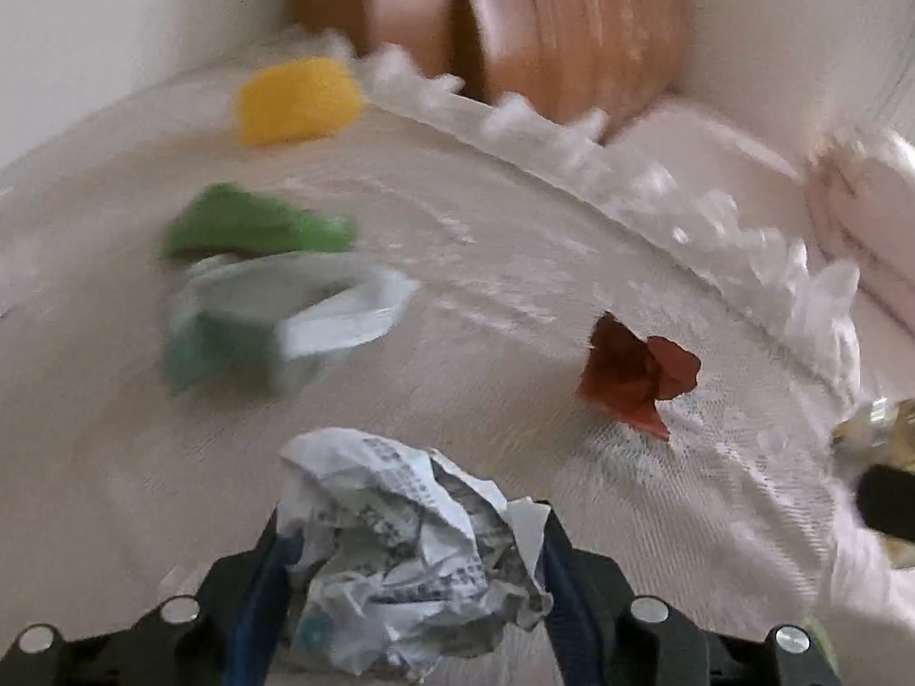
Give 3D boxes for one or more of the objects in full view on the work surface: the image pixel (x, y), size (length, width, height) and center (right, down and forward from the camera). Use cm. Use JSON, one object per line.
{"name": "crumpled red paper", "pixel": [625, 375], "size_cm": [4.5, 2.9, 3.7], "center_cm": [6.6, 1.7, 18.9]}

